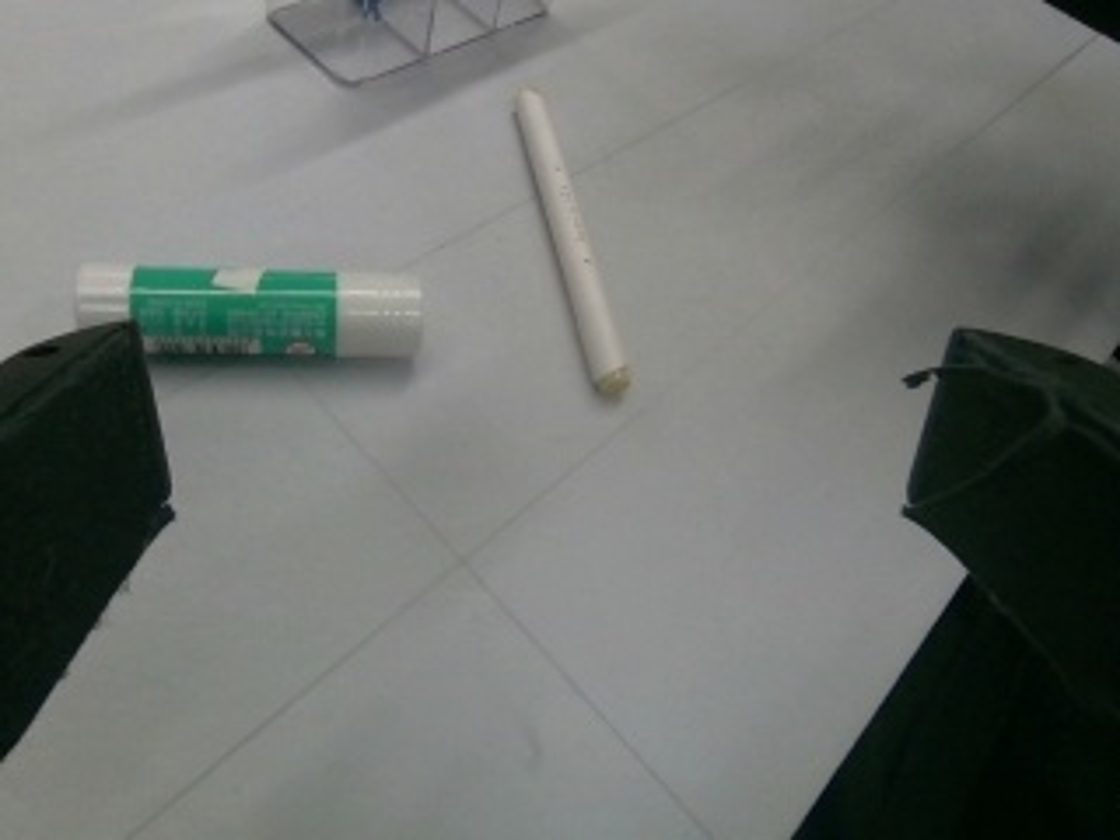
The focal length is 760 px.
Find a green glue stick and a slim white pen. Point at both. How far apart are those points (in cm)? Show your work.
Green glue stick: at (204, 309), depth ~ 21.0 cm
Slim white pen: at (551, 173), depth ~ 29.0 cm
Gap across the image ~ 12.2 cm
Depth gap = 29.0 - 21.0 = 8.0 cm
Total distance = sqrt(gap across the image**2 + depth gap**2) = sqrt(12.2**2 + 8.0**2) = 14.6 cm
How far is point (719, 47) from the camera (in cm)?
37.7
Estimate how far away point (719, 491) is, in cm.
23.7
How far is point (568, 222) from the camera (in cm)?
27.7
